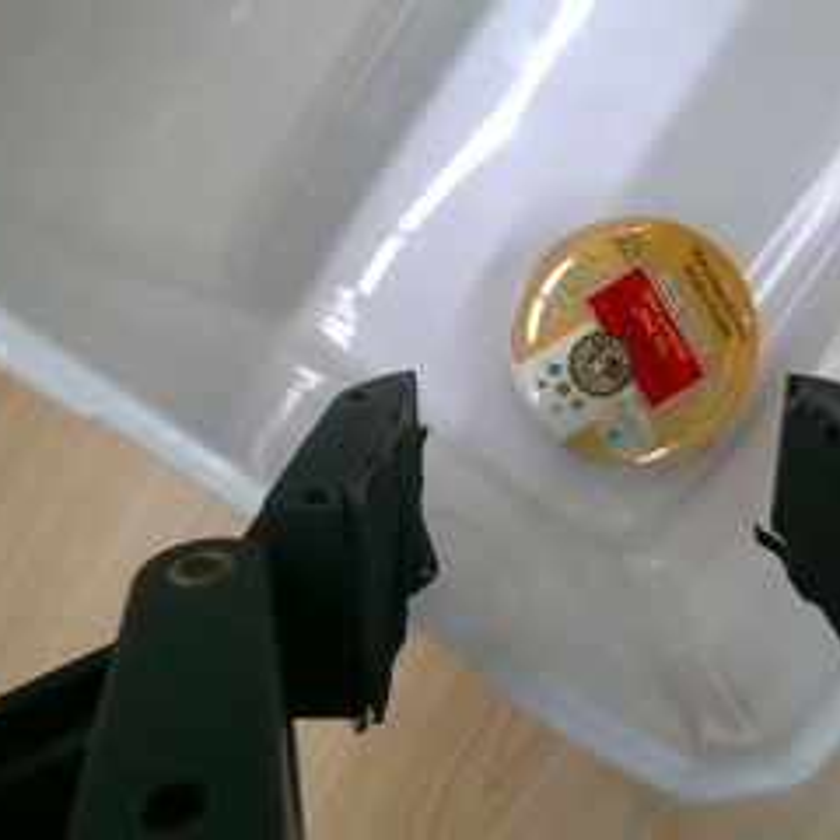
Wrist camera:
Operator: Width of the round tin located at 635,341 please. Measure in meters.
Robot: about 0.069 m
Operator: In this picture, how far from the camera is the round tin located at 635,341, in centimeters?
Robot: about 21.4 cm
